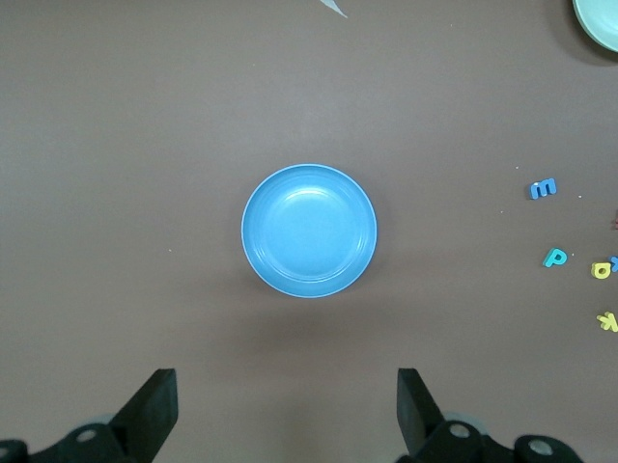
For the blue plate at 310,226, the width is 196 mm.
